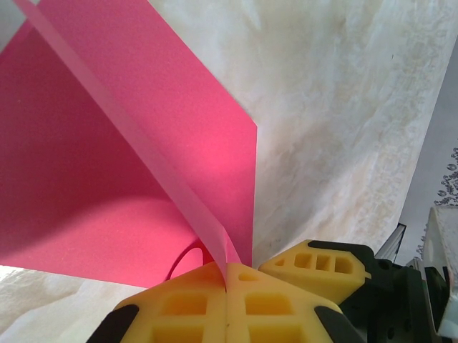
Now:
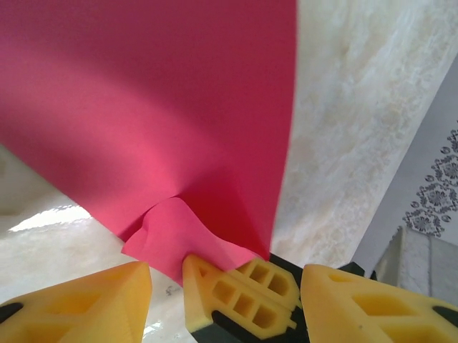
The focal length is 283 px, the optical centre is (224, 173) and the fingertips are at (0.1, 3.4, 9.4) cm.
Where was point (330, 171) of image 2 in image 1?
[357, 141]
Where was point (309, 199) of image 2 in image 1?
[340, 176]
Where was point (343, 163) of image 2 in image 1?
[368, 128]
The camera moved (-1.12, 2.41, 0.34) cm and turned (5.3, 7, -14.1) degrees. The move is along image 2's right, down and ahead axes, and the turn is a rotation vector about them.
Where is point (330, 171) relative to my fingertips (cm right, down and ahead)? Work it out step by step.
Same point in image 1: (357, 141)
Lens distortion: small
Corrected for the turn = (357, 141) rotated by (-5.3, -7, 14.1) degrees = (317, 196)
Parallax in y = 196 - 171 = 25 px
Pixels from centre = 196 - 173 = 23 px
Depth = (focal length · move down - pixels from centre · move ahead) / parallax = (283 · 2.41 - 23 · 0.34) / 25 = (682.03 - 7.82) / 25 = 674.21 / 25 = 27.0 cm
Right of the camera = (x - centre x) · depth / focal length = (330 - 224) · 27.0 / 283 = 10.1 cm
Down from the camera = (y - centre y) · depth / focal length = (171 - 173) · 27.0 / 283 = -0.2 cm
Offset = (right, down, depth) - fingertips = (10.1, -0.2, 27.0) - (0.1, 3.4, 9.4) = (10.0, -3.6, 17.6) cm
Would closing now pinch that exact spot? no
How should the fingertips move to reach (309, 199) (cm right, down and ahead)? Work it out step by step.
Same point in image 1: (340, 176)
Lens distortion: small
Corrected for the turn = (340, 176) rotated by (-5.3, -7, 14.1) degrees = (295, 225)
Parallax in y = 225 - 199 = 26 px
Pixels from centre = 225 - 173 = 52 px
Depth = (focal length · move down - pixels from centre · move ahead) / parallax = (283 · 2.41 - 52 · 0.34) / 26 = (682.03 - 17.68) / 26 = 664.35 / 26 = 25.6 cm
Right of the camera = (x - centre x) · depth / focal length = (309 - 224) · 25.6 / 283 = 7.7 cm
Down from the camera = (y - centre y) · depth / focal length = (199 - 173) · 25.6 / 283 = 2.4 cm
Offset = (right, down, depth) - fingertips = (7.7, 2.4, 25.6) - (0.1, 3.4, 9.4) = (7.6, -1.0, 16.2) cm
Would closing now pinch that exact spot? no
